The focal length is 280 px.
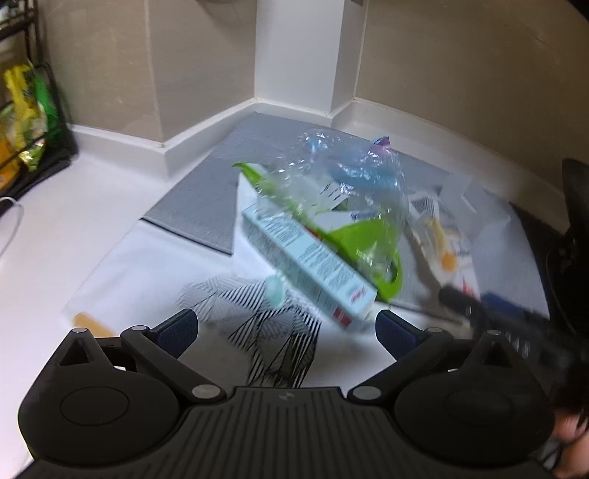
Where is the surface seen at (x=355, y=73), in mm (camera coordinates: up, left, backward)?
(339, -128, -451)

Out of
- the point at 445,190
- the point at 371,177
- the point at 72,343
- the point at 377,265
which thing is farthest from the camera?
the point at 445,190

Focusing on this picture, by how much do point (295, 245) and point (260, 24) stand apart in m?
0.393

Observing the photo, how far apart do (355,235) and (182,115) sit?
282 millimetres

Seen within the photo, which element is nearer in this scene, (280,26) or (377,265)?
(377,265)

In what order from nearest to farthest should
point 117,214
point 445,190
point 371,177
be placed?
point 371,177, point 117,214, point 445,190

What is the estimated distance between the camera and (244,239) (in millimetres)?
263

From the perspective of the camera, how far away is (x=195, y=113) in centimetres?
34.5

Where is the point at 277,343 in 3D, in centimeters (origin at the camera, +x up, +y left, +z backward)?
(-7.5, 0.9, -20.2)

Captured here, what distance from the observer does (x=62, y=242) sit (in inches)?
10.55

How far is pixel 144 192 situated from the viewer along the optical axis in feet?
1.097

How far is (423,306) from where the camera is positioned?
237 mm

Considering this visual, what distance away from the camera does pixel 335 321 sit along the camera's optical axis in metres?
0.214

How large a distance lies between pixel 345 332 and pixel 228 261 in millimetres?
126

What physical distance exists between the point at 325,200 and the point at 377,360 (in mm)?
141

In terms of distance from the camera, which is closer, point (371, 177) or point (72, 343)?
point (72, 343)

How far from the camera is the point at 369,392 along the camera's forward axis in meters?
0.060

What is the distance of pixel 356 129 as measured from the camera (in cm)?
52.0

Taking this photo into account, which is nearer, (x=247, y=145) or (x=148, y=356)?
(x=148, y=356)

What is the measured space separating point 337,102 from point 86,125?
473mm

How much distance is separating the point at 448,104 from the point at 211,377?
57.9 cm

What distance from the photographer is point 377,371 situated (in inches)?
7.56

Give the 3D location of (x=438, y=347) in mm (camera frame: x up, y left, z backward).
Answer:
(-34, -51, -79)
